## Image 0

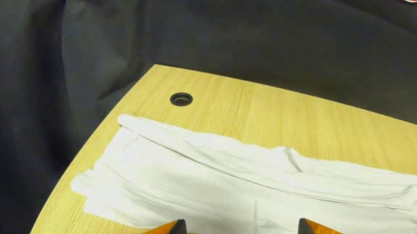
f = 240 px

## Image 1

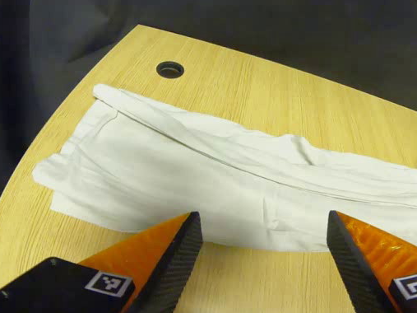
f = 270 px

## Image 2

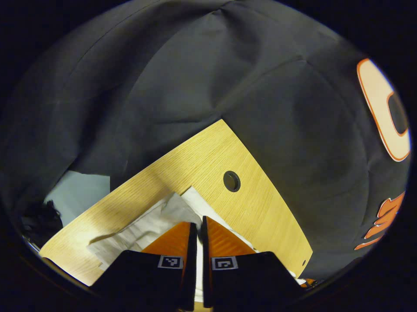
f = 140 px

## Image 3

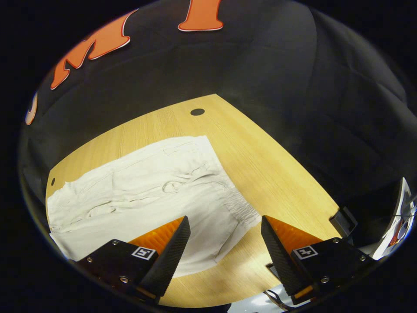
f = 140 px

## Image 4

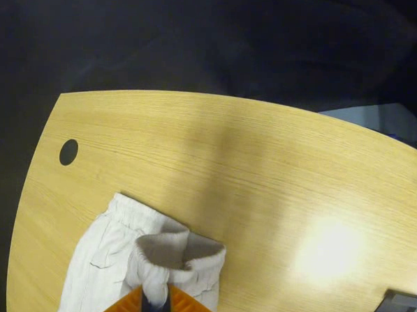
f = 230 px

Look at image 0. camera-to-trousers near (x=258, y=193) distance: 38 centimetres
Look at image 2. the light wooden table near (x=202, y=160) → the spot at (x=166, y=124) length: 15 centimetres
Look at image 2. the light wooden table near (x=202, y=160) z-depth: 32 centimetres
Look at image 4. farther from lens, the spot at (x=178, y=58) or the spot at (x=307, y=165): the spot at (x=178, y=58)
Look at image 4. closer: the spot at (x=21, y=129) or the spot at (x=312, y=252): the spot at (x=312, y=252)
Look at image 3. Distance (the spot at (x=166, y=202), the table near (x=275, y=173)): 24 centimetres
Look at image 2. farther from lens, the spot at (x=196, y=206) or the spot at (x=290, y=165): the spot at (x=290, y=165)
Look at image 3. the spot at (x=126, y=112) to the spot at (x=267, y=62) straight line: 59 centimetres
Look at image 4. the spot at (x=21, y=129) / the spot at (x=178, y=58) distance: 43 centimetres
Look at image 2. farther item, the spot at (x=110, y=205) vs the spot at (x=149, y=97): the spot at (x=149, y=97)
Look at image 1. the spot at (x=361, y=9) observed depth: 37 centimetres
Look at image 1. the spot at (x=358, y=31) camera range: 41 centimetres
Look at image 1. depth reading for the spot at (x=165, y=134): 40 centimetres
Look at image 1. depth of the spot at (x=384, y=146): 47 centimetres
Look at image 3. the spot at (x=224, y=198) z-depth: 25 centimetres
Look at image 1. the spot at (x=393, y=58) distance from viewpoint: 44 centimetres
